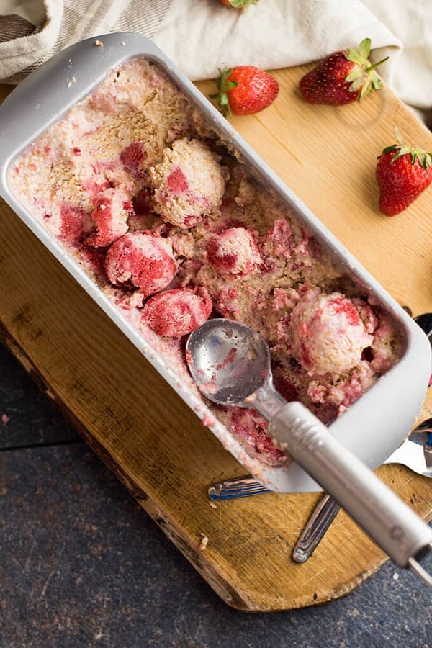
* **the whole strawberry seen at 342,77 est. width:** 0.031 metres.
* **the scoop of ice cream seen at 187,183 est. width:** 0.049 metres.
* **the strawberry ice cream seen at 198,244 est. width:** 0.104 metres.
* **the scoop of ice cream seen at 187,183 camera range:** 0.587 metres.
* **true length of the strawberry ice cream seen at 198,244:** 0.228 metres.
